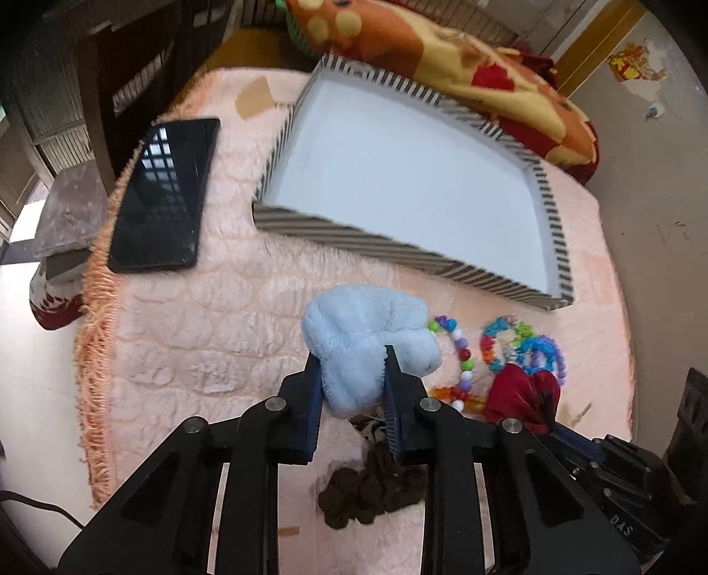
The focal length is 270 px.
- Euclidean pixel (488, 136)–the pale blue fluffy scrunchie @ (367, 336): 33.8 cm
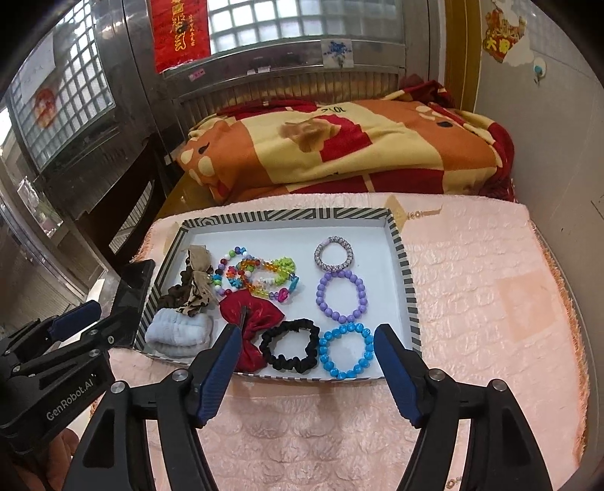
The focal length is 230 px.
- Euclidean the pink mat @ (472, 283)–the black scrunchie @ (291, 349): 25.7 cm
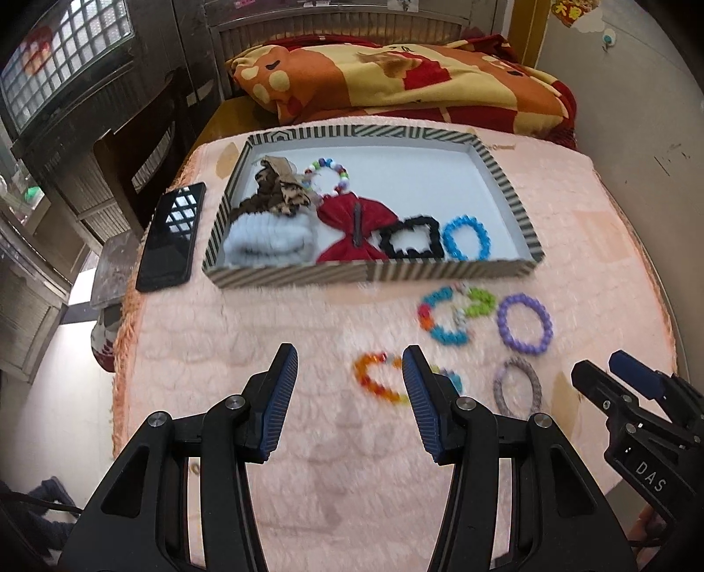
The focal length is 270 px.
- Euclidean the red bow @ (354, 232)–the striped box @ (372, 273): 4.5 cm
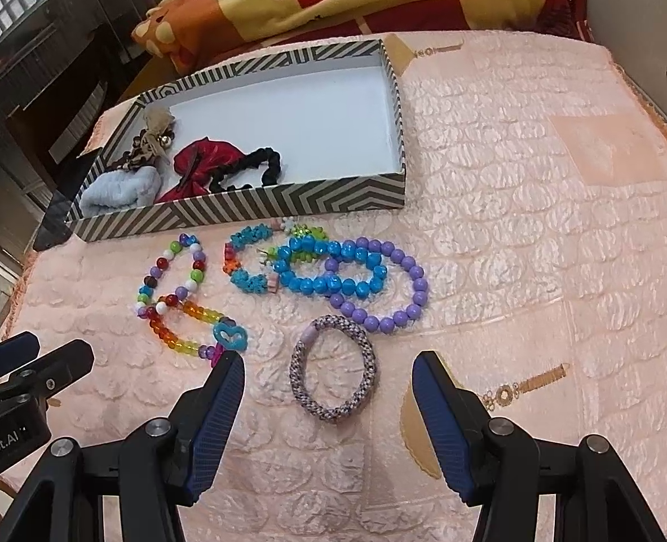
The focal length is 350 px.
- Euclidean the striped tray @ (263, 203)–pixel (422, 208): 11.6 cm
